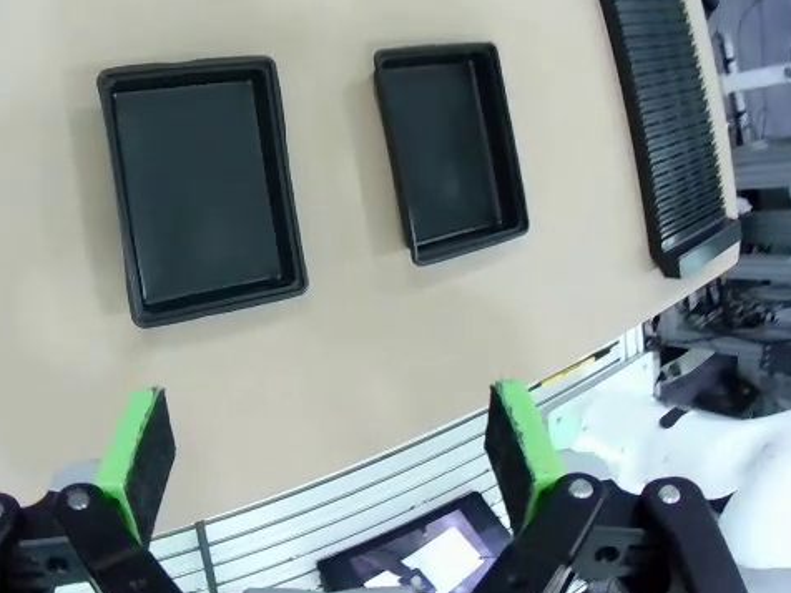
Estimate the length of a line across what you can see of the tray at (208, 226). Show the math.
Real span ≈ 19.0 cm
Opposite edges: (185, 63), (221, 311)
Span in pixels = √((221 − 185)² + (311 − 63)²) = 251 px
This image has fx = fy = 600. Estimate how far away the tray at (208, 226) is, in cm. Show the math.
Distance from the camera = focal length × real span ÷ span in pixels = 600 × 19.0 ÷ 251 = 45.4 cm
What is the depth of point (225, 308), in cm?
44.6
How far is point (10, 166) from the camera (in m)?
0.41
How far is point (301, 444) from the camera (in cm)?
50.0
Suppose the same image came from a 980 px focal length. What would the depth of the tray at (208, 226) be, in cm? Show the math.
Distance from the camera = focal length × real span ÷ span in pixels = 980 × 19.0 ÷ 251 = 74.2 cm
